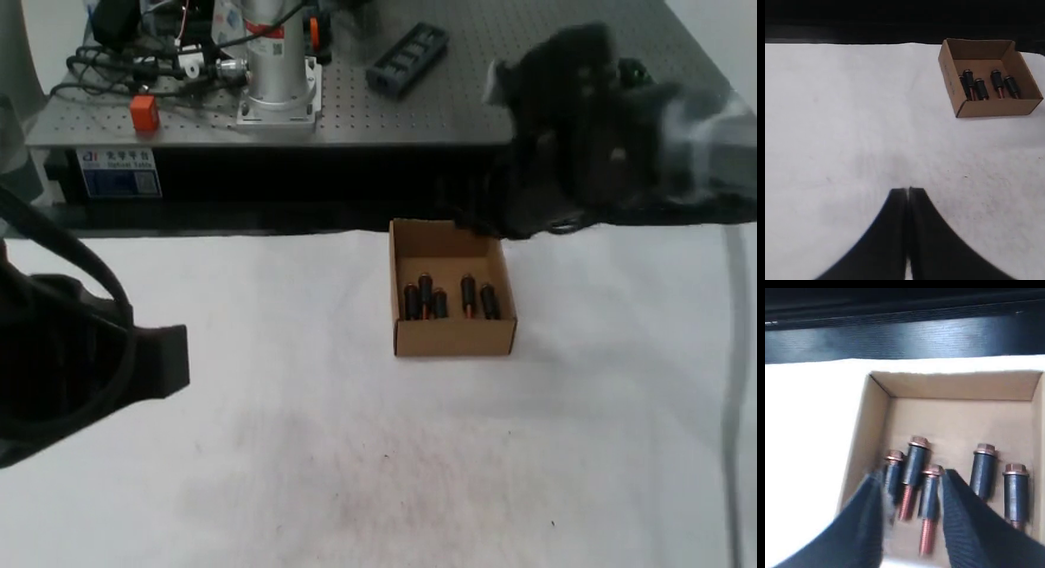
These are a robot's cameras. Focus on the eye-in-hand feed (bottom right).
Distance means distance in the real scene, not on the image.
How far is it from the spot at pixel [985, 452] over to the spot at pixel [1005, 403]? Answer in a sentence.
The distance of the spot at pixel [985, 452] from the spot at pixel [1005, 403] is about 1.8 inches.
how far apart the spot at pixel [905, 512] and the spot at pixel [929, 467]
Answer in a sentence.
The actual distance between the spot at pixel [905, 512] and the spot at pixel [929, 467] is close to 1.5 inches.
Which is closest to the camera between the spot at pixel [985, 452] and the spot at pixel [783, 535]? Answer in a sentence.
Of the spot at pixel [985, 452] and the spot at pixel [783, 535], the camera is closer to the spot at pixel [985, 452].
